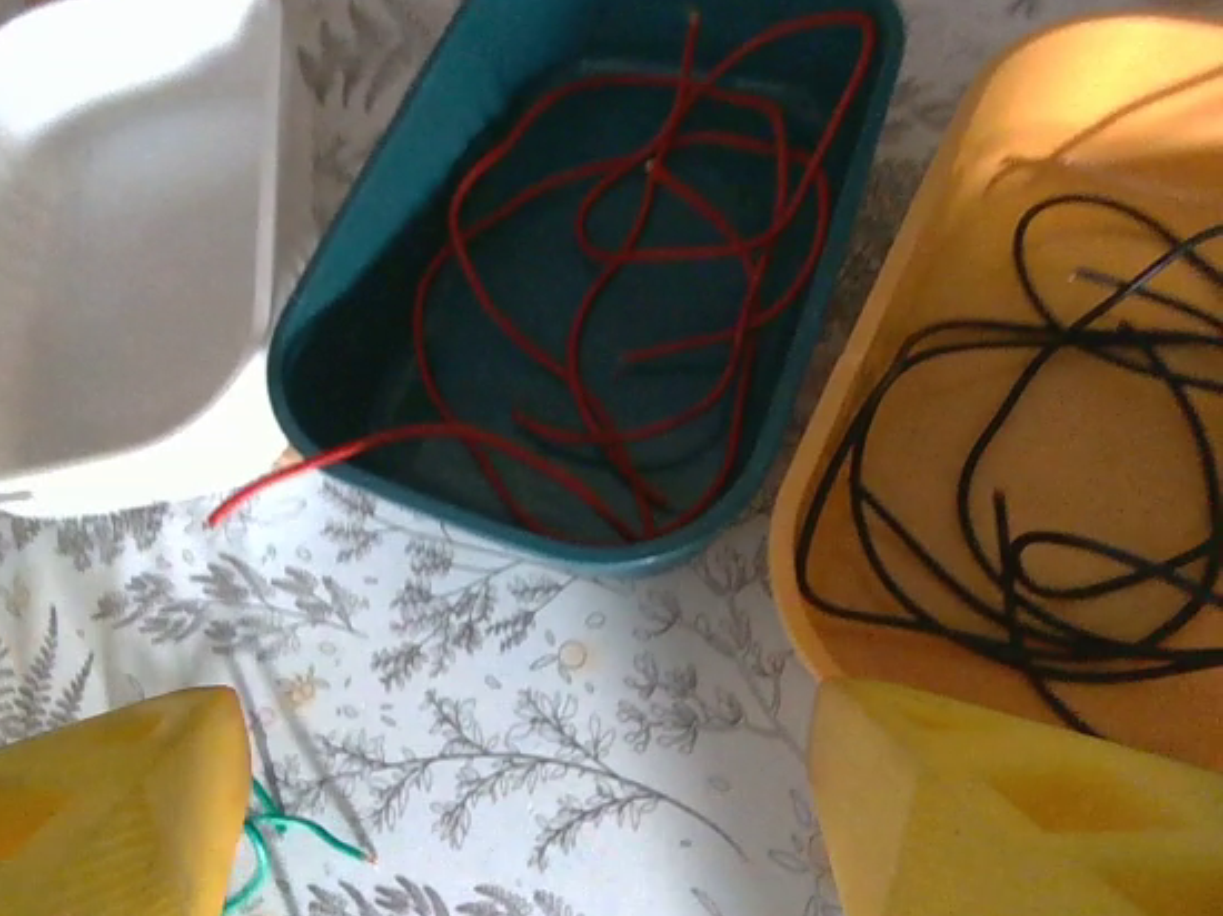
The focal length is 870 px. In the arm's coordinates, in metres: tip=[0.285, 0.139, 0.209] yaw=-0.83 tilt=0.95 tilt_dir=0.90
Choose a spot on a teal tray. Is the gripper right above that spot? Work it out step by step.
Teal tray: pixel (381, 254)
Going straight down, the gripper lands at: (664, 813)
Offset right in the image ~ -0.083 m
Offset up in the image ~ 0.188 m
Image right, in the arm's axes = (cos(yaw), sin(yaw)) = (cos(-0.83), sin(-0.83)) = (0.675, -0.738)
Image up, in the arm's axes = (-sin(yaw), cos(yaw)) = (0.738, 0.675)
Move = offset right * image right + offset up * image up = -0.083 * (0.675, -0.738) + 0.188 * (0.738, 0.675) = (0.083, 0.188) m
New position = tip + move = (0.285, 0.139) + (0.083, 0.188) = (0.368, 0.327) m
Length of the move = sqrt(0.083**2 + 0.188**2) = 0.206 m
Lined up (within 0.02 m)? 0.206 >= 0.02, so no
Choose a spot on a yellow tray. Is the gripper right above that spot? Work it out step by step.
Yellow tray: pixel (1043, 110)
Going straight down, the gripper lands at: (664, 813)
Offset right in the image ~ 0.156 m
Offset up in the image ~ 0.215 m
Image right, in the arm's axes = (cos(yaw), sin(yaw)) = (cos(-0.83), sin(-0.83)) = (0.675, -0.738)
Image up, in the arm's axes = (-sin(yaw), cos(yaw)) = (0.738, 0.675)
Move = offset right * image right + offset up * image up = 0.156 * (0.675, -0.738) + 0.215 * (0.738, 0.675) = (0.264, 0.030) m
New position = tip + move = (0.285, 0.139) + (0.264, 0.030) = (0.549, 0.169) m
Length of the move = sqrt(0.264**2 + 0.030**2) = 0.266 m
Lined up (within 0.02 m)? 0.266 >= 0.02, so no
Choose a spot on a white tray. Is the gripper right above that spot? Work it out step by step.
White tray: pixel (90, 218)
Going straight down, the gripper lands at: (664, 813)
Offset right in the image ~ -0.248 m
Offset up in the image ~ 0.265 m
Image right, in the arm's axes = (cos(yaw), sin(yaw)) = (cos(-0.83), sin(-0.83)) = (0.675, -0.738)
Image up, in the arm's axes = (-sin(yaw), cos(yaw)) = (0.738, 0.675)
Move = offset right * image right + offset up * image up = -0.248 * (0.675, -0.738) + 0.265 * (0.738, 0.675) = (0.028, 0.362) m
New position = tip + move = (0.285, 0.139) + (0.028, 0.362) = (0.313, 0.501) m
Length of the move = sqrt(0.028**2 + 0.362**2) = 0.363 m
Lined up (within 0.02 m)? 0.363 >= 0.02, so no
